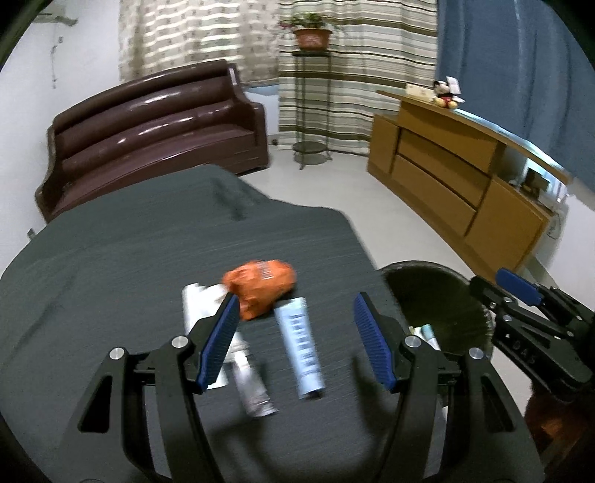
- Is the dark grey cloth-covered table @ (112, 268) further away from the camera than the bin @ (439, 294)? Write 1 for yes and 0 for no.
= 0
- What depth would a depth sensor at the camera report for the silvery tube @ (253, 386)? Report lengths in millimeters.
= 126
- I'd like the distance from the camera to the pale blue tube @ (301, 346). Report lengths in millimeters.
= 150
